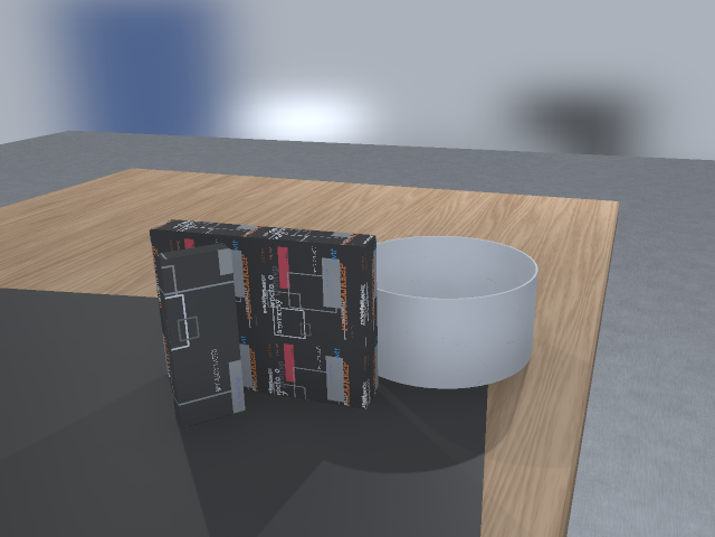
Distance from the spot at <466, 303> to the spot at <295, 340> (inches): 4
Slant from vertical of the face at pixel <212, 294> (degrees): 0
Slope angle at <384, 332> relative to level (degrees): 90
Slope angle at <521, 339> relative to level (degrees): 89
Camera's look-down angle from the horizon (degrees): 20
